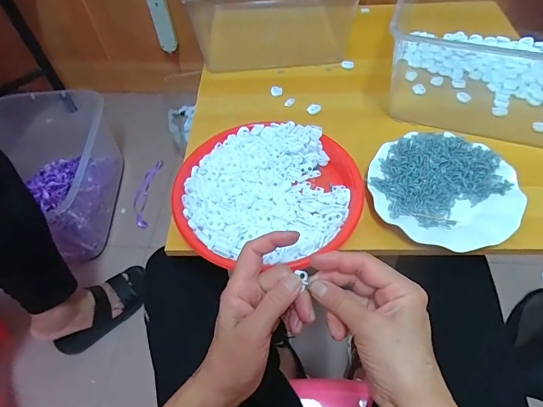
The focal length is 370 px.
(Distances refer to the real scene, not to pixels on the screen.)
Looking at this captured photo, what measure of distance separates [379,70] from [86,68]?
1.015m

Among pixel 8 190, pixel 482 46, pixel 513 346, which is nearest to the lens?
pixel 8 190

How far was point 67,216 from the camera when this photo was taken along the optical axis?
0.920 m

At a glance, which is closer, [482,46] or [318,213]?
[318,213]

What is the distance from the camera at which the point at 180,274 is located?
509 mm

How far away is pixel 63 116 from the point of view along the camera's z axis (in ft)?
3.963

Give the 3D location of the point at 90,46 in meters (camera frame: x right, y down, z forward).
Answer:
(-0.579, -0.501, 1.172)

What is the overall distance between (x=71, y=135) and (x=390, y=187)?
1.187 metres

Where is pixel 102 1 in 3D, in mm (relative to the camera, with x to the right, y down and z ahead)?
(-508, -608, 1104)

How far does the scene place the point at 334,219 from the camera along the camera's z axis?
45.4 centimetres

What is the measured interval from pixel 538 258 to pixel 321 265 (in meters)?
0.877

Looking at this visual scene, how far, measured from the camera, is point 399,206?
45.7 centimetres

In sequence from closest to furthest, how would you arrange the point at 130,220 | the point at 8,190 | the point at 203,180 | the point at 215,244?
the point at 215,244
the point at 203,180
the point at 8,190
the point at 130,220

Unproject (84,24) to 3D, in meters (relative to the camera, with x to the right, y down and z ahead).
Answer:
(-0.569, -0.545, 1.117)

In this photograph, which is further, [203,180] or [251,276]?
[203,180]

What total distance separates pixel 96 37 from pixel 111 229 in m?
0.627

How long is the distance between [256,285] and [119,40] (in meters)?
1.198

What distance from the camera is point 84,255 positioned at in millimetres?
939

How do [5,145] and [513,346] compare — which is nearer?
[513,346]

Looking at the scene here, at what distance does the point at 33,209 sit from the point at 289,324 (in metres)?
0.530

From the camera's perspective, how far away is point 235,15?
0.636 metres

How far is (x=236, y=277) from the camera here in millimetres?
310

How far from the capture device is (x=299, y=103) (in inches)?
23.25
